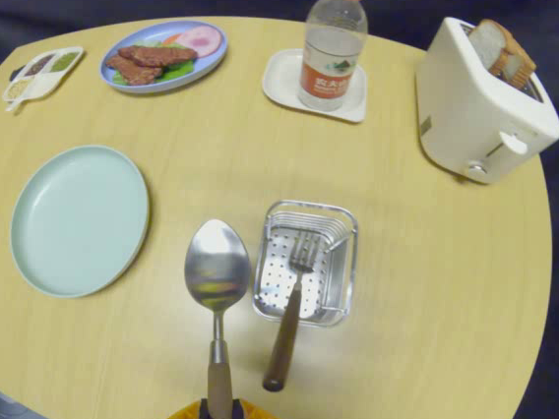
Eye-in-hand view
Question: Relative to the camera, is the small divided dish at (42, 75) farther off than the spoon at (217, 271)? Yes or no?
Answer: Yes

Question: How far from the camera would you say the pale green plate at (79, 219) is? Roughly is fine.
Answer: 34 cm

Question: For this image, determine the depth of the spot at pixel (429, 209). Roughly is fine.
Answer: 36 cm

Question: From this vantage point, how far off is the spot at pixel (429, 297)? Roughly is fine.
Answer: 32 cm

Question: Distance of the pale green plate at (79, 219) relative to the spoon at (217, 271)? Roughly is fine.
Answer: 26 cm

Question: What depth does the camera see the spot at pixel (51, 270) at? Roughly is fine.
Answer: 31 cm

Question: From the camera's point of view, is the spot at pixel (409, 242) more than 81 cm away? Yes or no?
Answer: No

